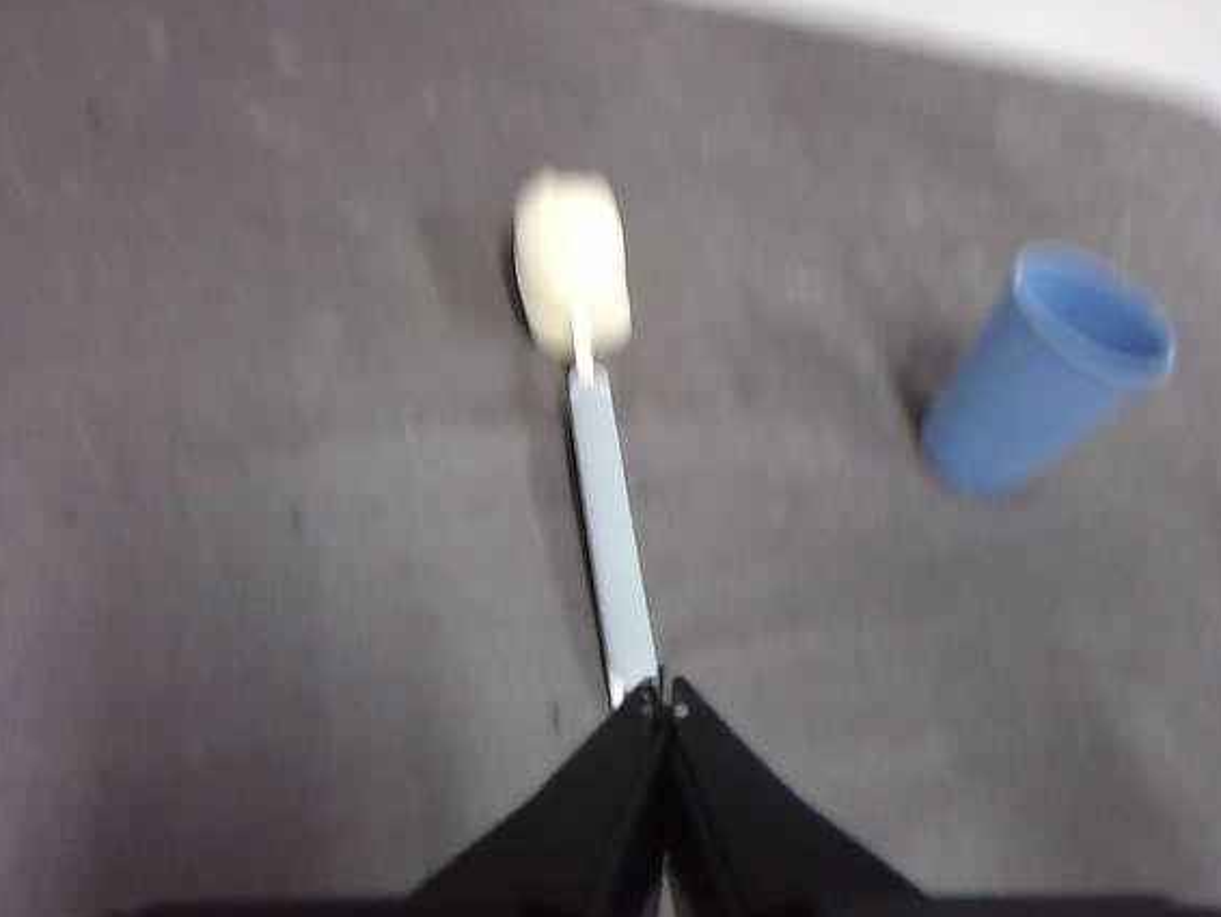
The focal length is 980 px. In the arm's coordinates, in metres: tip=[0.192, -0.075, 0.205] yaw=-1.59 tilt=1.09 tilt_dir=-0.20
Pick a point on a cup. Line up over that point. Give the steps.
Cup: at (1040, 372)
Where the gripper would land: below the image
Offset right in the image ≈ 0.218 m
Offset up in the image ≈ 0.268 m
Image right, in the arm's axes = (cos(yaw), sin(yaw)) = (cos(-1.59), sin(-1.59)) = (-0.019, -1.000)
Image up, in the arm's axes = (-sin(yaw), cos(yaw)) = (1.000, -0.019)
Move = offset right * image right + offset up * image up = 0.218 * (-0.019, -1.000) + 0.268 * (1.000, -0.019) = (0.264, -0.223) m
Goal = tip + move = (0.192, -0.075) + (0.264, -0.223) = (0.456, -0.298) m
Distance to move = sqrt(0.264^2 + (-0.223)^2) = 0.346 m
Already lined up (within 0.02 m)? 0.346 >= 0.02, so no
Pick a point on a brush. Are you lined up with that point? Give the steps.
Brush: at (607, 514)
Where the gripper would land: below the image
Offset right in the image ≈ 0.035 m
Offset up in the image ≈ 0.189 m
Image right, in the arm's axes = (cos(yaw), sin(yaw)) = (cos(-1.59), sin(-1.59)) = (-0.019, -1.000)
Image up, in the arm's axes = (-sin(yaw), cos(yaw)) = (1.000, -0.019)
Move = offset right * image right + offset up * image up = 0.035 * (-0.019, -1.000) + 0.189 * (1.000, -0.019) = (0.188, -0.039) m
Goal = tip + move = (0.192, -0.075) + (0.188, -0.039) = (0.380, -0.114) m
Distance to move = sqrt(0.188^2 + (-0.039)^2) = 0.192 m
Lined up (within 0.02 m)? 0.192 >= 0.02, so no
